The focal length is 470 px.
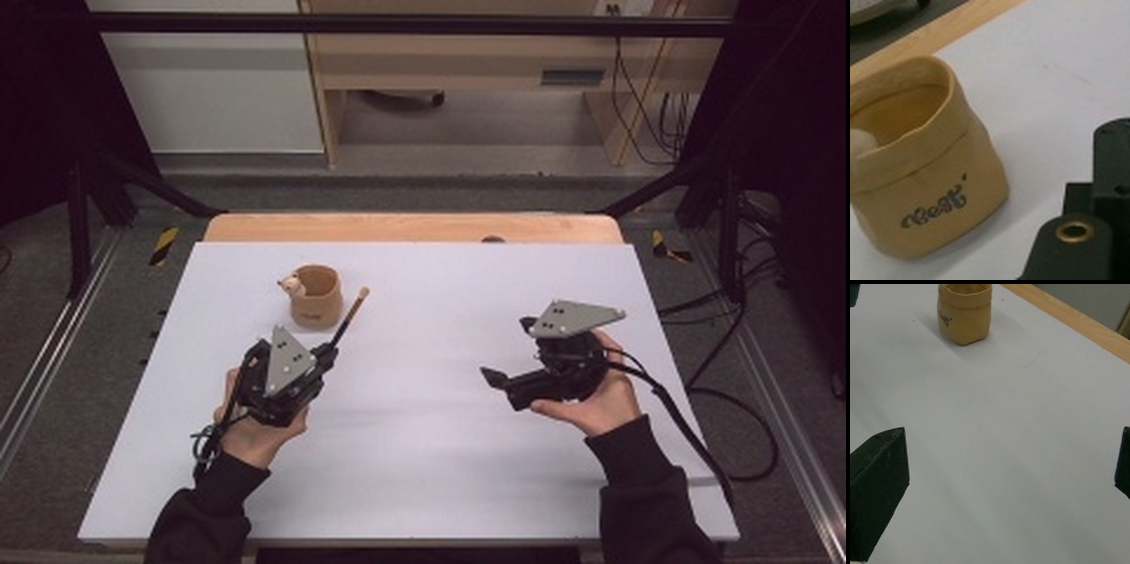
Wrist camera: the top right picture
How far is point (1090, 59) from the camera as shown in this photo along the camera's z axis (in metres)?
0.329

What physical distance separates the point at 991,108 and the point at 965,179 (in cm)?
10.2

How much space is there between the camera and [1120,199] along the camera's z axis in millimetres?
74

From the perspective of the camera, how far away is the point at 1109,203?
74 mm

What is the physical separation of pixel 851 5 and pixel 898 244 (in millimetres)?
1750

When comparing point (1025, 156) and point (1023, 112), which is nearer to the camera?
point (1025, 156)

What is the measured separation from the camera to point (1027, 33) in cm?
38.1

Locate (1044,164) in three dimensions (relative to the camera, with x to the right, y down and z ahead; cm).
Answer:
(3.3, 1.5, 27.9)

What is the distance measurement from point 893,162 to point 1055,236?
159mm

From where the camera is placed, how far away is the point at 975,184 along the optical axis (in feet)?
0.805

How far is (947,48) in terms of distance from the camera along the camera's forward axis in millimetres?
408

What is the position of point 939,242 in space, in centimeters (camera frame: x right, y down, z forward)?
(-2.4, 5.3, 25.7)

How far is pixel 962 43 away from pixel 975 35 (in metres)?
0.013

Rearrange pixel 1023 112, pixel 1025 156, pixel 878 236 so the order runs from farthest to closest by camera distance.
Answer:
1. pixel 1023 112
2. pixel 1025 156
3. pixel 878 236

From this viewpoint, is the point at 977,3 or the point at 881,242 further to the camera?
the point at 977,3

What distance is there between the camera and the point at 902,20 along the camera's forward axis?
1890mm

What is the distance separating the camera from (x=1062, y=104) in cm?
30.9

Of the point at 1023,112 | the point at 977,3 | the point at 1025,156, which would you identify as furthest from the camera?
the point at 977,3

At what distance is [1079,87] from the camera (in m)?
0.313

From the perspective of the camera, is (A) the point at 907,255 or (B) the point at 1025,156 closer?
(A) the point at 907,255

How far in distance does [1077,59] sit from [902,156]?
0.166 meters

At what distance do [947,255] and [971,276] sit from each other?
0.022 metres

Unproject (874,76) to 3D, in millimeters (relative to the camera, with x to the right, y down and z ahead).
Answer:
(-58, -33, 264)
